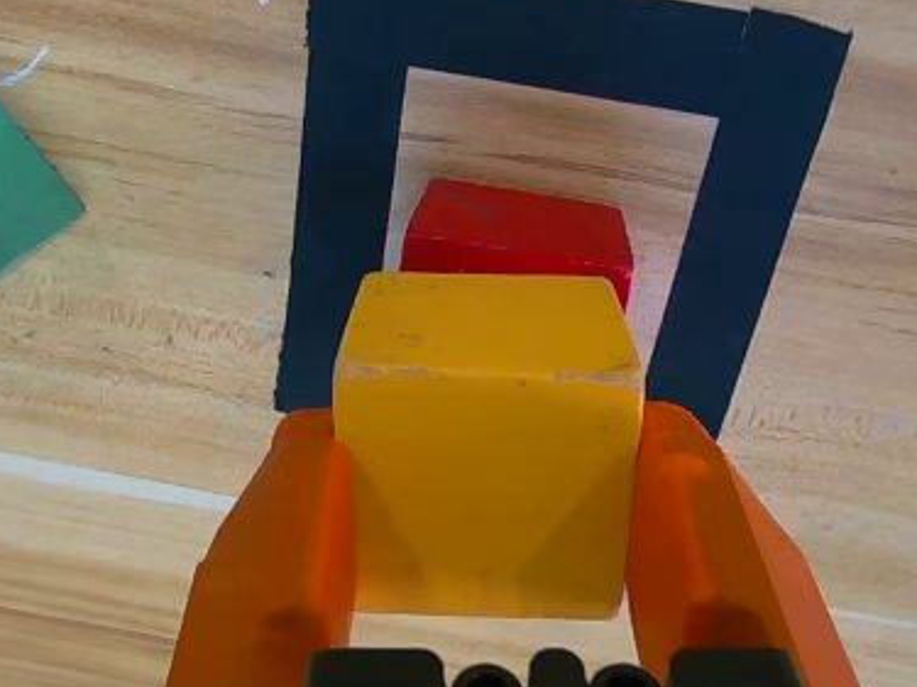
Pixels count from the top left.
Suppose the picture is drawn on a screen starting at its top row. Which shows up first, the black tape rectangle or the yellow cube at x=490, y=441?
the black tape rectangle

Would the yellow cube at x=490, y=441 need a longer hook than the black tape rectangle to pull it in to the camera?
no

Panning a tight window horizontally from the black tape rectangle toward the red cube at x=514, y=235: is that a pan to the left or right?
right

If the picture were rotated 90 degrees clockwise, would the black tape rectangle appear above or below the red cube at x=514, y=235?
above

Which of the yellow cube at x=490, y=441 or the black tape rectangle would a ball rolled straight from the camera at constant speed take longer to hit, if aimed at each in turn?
the black tape rectangle

